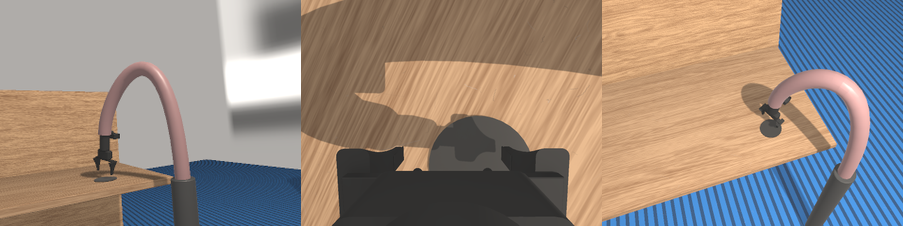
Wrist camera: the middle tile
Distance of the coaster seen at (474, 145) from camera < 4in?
nope

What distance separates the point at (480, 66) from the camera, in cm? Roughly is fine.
approx. 18cm

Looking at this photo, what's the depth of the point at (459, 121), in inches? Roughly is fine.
approx. 7in

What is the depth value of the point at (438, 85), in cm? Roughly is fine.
approx. 18cm

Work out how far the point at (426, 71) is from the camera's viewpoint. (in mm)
approx. 187mm

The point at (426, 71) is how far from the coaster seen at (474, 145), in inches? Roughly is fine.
approx. 4in

